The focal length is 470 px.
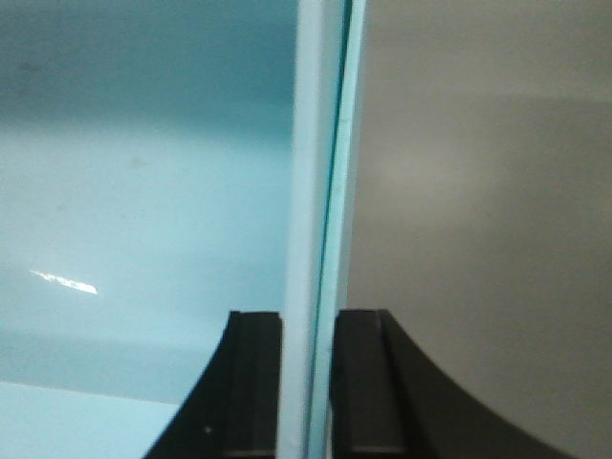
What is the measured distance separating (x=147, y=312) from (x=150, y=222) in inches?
1.58

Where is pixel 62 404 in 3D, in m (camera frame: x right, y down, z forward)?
(-0.112, 0.088, 0.219)

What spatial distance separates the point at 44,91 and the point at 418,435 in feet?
0.667

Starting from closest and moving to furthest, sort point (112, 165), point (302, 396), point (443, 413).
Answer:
point (443, 413)
point (302, 396)
point (112, 165)

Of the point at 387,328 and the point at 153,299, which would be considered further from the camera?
the point at 153,299

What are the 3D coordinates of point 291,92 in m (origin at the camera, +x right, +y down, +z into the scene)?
(-0.006, -0.054, 0.209)

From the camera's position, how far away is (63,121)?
206 mm

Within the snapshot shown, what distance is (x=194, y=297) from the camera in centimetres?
20.9

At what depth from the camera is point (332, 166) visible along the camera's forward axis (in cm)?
11.0

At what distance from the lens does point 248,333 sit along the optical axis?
0.320ft

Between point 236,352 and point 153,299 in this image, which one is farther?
point 153,299

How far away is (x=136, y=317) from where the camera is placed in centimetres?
20.9

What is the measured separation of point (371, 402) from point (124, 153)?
6.32 inches

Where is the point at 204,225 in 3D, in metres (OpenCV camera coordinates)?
(-0.044, 0.005, 0.205)

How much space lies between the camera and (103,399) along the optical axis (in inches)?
8.48

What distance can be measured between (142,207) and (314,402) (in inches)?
5.20

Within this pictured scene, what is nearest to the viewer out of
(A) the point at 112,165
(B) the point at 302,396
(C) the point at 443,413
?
(C) the point at 443,413

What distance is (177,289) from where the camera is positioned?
0.681ft

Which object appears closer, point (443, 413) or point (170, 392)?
point (443, 413)

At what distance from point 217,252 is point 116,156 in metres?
0.060

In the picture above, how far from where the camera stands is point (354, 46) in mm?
121

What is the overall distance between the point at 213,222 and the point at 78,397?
103 millimetres

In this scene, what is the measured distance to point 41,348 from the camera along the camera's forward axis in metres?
0.214
